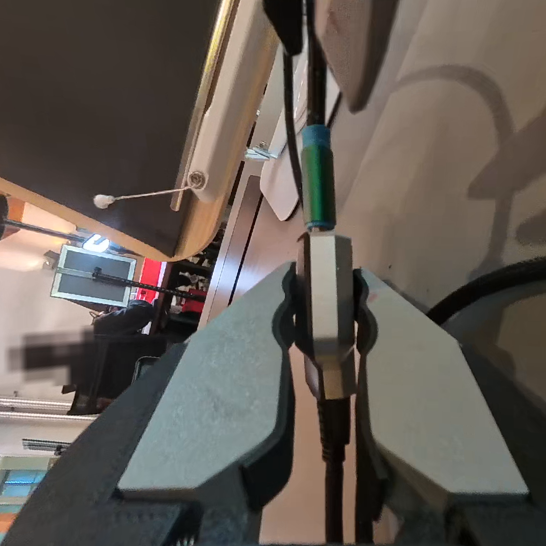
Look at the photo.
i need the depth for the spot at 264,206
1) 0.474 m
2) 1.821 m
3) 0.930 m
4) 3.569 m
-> 1) 0.474 m
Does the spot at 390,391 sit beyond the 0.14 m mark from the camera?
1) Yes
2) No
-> 2) No
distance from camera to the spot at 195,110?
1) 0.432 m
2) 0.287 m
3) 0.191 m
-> 2) 0.287 m
